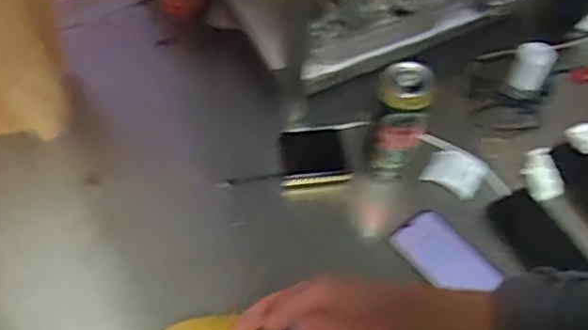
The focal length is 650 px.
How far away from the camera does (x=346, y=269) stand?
2.668 feet

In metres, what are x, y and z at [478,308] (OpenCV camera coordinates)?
(0.149, 0.116, 0.523)

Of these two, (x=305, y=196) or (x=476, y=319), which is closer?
(x=476, y=319)

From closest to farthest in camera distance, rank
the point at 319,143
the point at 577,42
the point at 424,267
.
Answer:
the point at 424,267 → the point at 319,143 → the point at 577,42

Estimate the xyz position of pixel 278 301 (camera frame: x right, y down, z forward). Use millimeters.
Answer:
(-14, 124, 590)

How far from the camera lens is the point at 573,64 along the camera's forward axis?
1004mm

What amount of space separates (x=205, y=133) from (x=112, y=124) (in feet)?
0.51

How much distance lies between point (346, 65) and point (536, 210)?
320mm

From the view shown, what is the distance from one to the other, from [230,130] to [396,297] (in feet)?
1.96

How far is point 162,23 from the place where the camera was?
3.476 feet

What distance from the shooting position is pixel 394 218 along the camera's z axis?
0.86m

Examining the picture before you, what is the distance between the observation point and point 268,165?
108.6 cm

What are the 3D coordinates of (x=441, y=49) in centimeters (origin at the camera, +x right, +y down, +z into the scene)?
(21.8, -17.1, 95.4)

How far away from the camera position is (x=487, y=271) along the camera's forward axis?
797 mm

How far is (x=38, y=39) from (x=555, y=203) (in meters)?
0.70

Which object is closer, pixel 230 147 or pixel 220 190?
pixel 220 190

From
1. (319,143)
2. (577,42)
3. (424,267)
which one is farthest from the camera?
(577,42)

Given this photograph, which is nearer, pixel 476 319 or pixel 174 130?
pixel 476 319

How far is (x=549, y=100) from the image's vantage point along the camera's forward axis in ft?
3.17

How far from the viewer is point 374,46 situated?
2.922 ft

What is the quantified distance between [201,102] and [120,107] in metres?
0.14

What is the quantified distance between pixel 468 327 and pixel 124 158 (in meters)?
0.72

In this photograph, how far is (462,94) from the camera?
916mm
